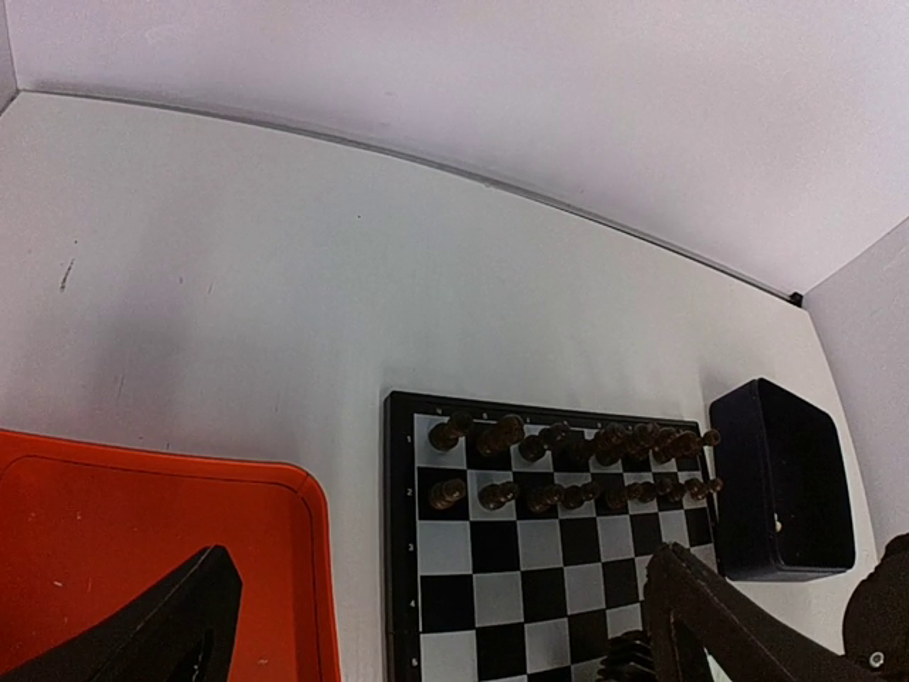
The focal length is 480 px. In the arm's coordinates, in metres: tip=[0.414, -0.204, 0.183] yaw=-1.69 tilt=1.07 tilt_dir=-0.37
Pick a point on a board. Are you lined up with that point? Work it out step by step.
Board: pixel (509, 593)
Where the gripper would land if it went straight down: (321, 593)
Error right in the picture ~ 0.115 m
Error up in the picture ~ 0.006 m
Picture right, in the arm's axes = (cos(yaw), sin(yaw)) = (cos(-1.69), sin(-1.69)) = (-0.119, -0.993)
Picture up, in the arm's axes = (-sin(yaw), cos(yaw)) = (0.993, -0.119)
Move = error right * picture right + error up * picture up = 0.115 * (-0.119, -0.993) + 0.006 * (0.993, -0.119) = (-0.008, -0.115) m
Goal = tip + move = (0.414, -0.204) + (-0.008, -0.115) = (0.406, -0.319) m
Distance to move = sqrt((-0.008)**2 + (-0.115)**2) = 0.115 m
Lined up (within 0.02 m)? 0.115 >= 0.02, so no
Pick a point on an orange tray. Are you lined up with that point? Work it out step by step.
Orange tray: pixel (100, 519)
Where the gripper would land if it went straight down: (321, 593)
Error right in the picture ~ -0.116 m
Error up in the picture ~ 0.019 m
Picture right, in the arm's axes = (cos(yaw), sin(yaw)) = (cos(-1.69), sin(-1.69)) = (-0.119, -0.993)
Picture up, in the arm's axes = (-sin(yaw), cos(yaw)) = (0.993, -0.119)
Move = error right * picture right + error up * picture up = -0.116 * (-0.119, -0.993) + 0.019 * (0.993, -0.119) = (0.033, 0.113) m
Goal = tip + move = (0.414, -0.204) + (0.033, 0.113) = (0.447, -0.091) m
Distance to move = sqrt(0.033**2 + 0.113**2) = 0.118 m
Lined up (within 0.02 m)? 0.118 >= 0.02, so no
